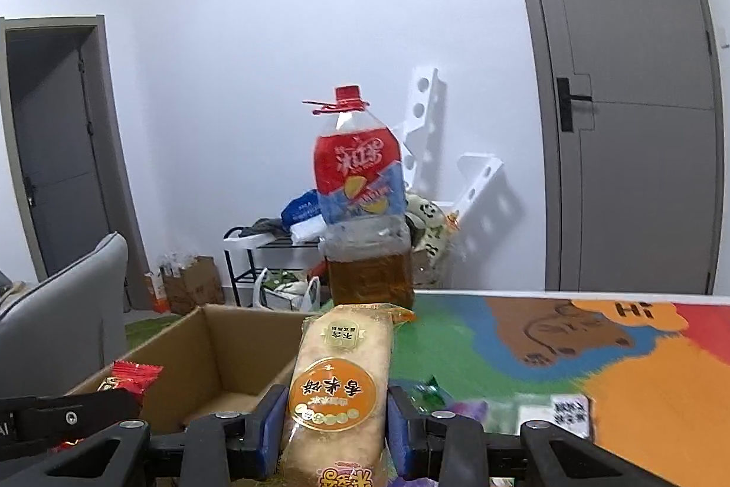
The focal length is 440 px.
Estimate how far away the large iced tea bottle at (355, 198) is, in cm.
51.9
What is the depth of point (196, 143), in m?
2.373
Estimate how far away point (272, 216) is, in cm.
235.0
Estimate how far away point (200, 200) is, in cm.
251.9
